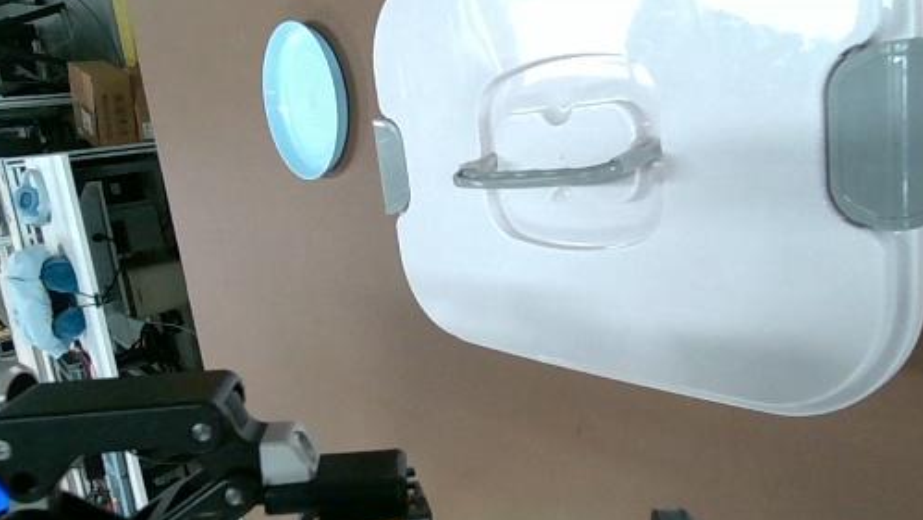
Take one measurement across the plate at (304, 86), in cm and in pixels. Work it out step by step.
True size ≈ 18.3 cm
Edges: (305, 26), (305, 178)
Size in pixels = 178 - 26 = 152 px
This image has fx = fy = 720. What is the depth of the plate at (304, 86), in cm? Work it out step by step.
Depth = focal length × true size / size in pixels = 720 × 18.3 / 152 = 86.7 cm
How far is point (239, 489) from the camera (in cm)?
18.2
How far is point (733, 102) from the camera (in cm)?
29.2
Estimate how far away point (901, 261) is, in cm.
26.0
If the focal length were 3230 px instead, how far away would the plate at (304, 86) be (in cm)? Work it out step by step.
Depth = focal length × true size / size in pixels = 3230 × 18.3 / 152 = 388.9 cm
